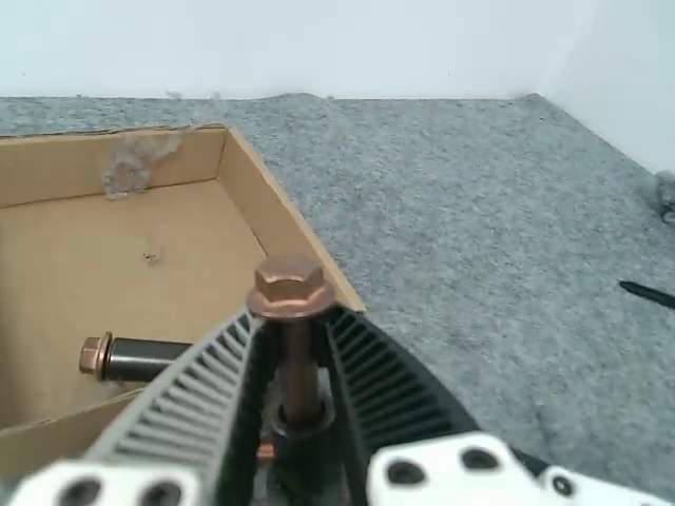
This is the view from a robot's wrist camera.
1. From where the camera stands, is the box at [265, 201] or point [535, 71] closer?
box at [265, 201]
